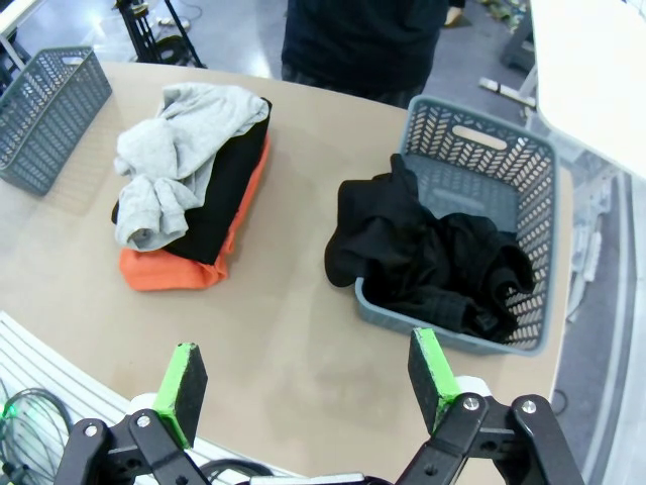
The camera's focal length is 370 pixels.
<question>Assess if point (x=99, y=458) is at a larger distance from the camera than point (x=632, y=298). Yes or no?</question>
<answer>no</answer>
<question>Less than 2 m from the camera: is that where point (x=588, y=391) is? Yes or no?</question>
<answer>yes</answer>
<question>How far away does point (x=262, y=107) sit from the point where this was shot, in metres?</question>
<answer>approx. 0.480 m</answer>
